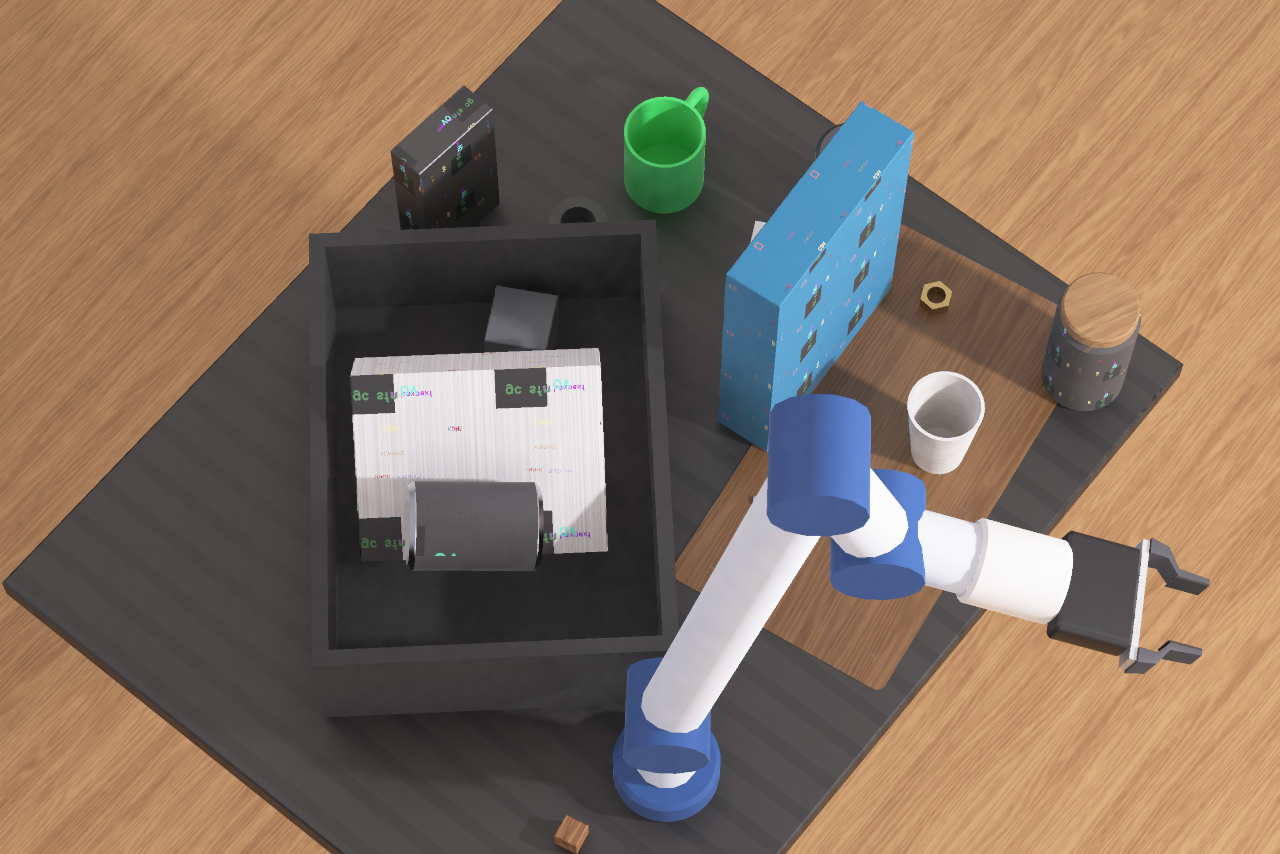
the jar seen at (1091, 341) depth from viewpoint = 9 feet
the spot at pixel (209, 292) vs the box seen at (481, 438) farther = the spot at pixel (209, 292)
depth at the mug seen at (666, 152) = 10 feet
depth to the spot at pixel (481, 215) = 10 feet
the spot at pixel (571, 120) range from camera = 10 feet
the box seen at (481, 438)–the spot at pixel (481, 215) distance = 1 foot
